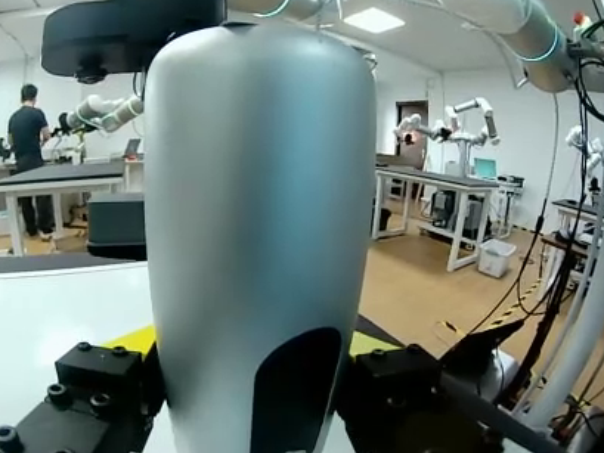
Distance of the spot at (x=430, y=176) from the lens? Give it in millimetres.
It's 2891 millimetres away.

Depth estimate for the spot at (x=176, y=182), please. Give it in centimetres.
It's about 5.9 centimetres away.

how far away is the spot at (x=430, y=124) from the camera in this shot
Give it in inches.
It's 215.0 inches away.

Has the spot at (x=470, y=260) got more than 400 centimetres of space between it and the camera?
No

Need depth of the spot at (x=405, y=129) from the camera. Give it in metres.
It's 3.038 metres away.

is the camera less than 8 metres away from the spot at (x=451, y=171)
Yes

